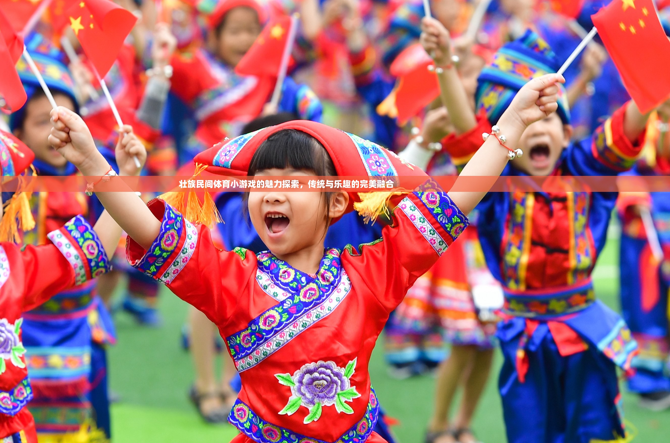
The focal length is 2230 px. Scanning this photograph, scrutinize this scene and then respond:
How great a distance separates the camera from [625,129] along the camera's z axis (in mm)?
6489

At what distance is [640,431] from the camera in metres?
9.89

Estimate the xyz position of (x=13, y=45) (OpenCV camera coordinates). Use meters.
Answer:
(-0.88, -0.48, 6.08)

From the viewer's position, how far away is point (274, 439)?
4956 millimetres

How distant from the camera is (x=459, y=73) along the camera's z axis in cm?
863

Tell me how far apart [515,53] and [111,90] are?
177 inches

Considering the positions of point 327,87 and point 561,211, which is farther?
point 327,87

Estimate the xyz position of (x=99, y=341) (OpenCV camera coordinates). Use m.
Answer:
(-0.80, 0.41, 7.56)

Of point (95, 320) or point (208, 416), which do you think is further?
point (208, 416)

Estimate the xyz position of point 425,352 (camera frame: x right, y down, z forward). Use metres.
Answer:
(0.47, 0.67, 11.54)

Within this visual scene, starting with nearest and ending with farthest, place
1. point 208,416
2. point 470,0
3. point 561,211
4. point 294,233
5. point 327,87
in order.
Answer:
point 294,233
point 561,211
point 208,416
point 470,0
point 327,87

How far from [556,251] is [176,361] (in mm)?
5725

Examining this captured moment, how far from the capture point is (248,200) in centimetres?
511

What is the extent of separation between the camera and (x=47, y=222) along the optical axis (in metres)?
7.54

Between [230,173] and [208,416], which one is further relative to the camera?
[208,416]

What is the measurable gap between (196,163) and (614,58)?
1.13 meters

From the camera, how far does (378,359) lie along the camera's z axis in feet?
40.9

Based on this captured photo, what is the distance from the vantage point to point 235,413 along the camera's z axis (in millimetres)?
5082

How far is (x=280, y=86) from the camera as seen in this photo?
8826mm

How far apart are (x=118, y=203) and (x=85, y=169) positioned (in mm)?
184

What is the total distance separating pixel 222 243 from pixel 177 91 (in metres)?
0.74

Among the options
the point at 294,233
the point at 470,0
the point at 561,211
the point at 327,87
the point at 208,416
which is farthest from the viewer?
the point at 327,87

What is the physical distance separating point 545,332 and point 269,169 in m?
2.06
